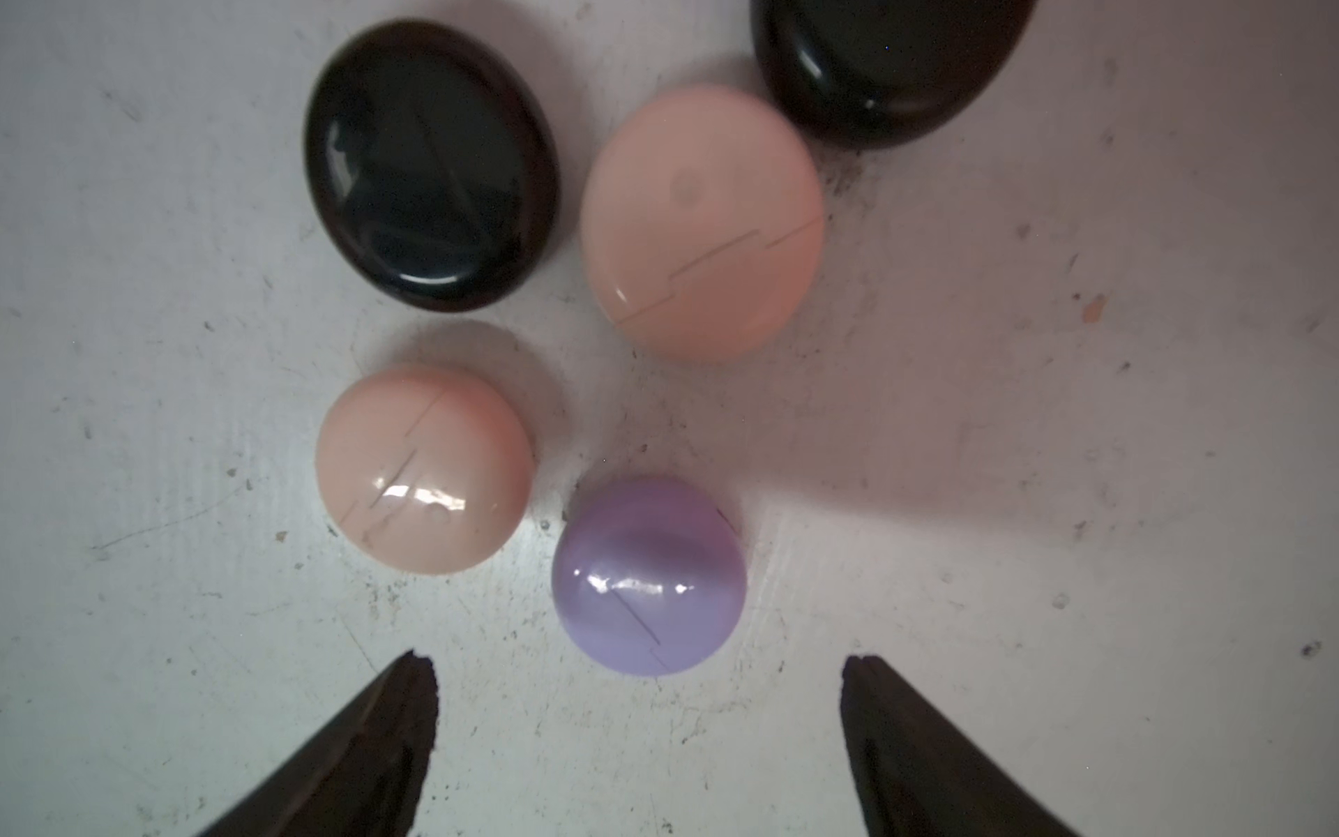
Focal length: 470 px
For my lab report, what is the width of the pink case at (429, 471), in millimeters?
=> ~48 mm.
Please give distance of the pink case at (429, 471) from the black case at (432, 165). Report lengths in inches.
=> ~2.3 in.
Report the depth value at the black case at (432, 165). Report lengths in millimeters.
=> ~90 mm.
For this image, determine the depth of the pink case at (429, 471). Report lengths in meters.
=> ~0.105 m.
